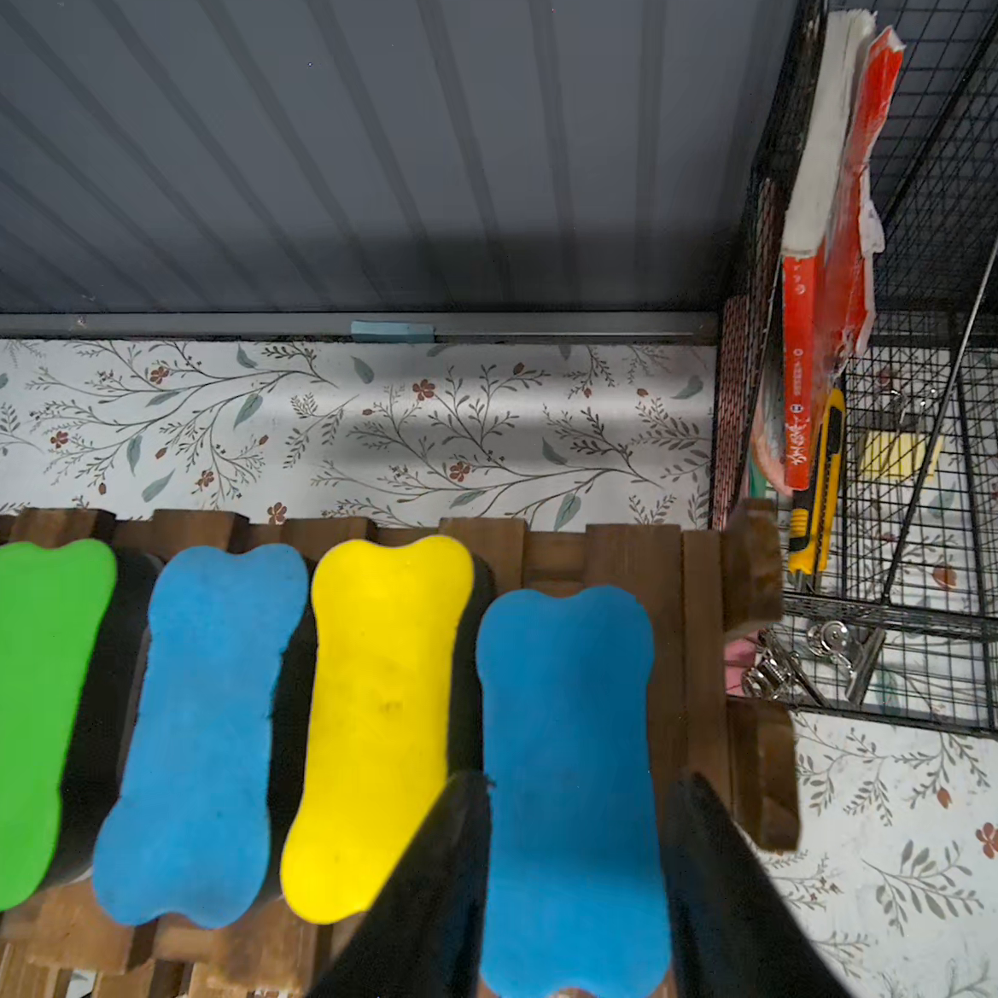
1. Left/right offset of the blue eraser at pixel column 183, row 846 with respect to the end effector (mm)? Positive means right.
-82
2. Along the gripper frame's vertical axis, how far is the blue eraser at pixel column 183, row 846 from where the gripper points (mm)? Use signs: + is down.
28
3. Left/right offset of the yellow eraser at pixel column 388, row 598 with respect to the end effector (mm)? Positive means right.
-45
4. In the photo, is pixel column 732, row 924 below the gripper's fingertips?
yes
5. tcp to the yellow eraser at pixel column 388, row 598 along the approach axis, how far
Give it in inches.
1.7
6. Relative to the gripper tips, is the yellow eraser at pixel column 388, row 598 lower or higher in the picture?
higher
